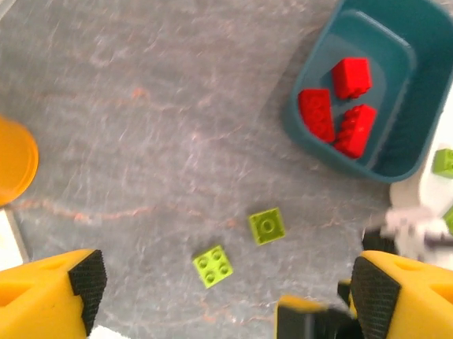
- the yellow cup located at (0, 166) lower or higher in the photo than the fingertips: higher
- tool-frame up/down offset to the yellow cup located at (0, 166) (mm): down: 49
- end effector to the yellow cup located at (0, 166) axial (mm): 149
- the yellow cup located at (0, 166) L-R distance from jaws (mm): left: 188
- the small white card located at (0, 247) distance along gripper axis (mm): 146
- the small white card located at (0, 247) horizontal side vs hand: left
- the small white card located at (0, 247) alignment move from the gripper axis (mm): left: 213 and down: 134
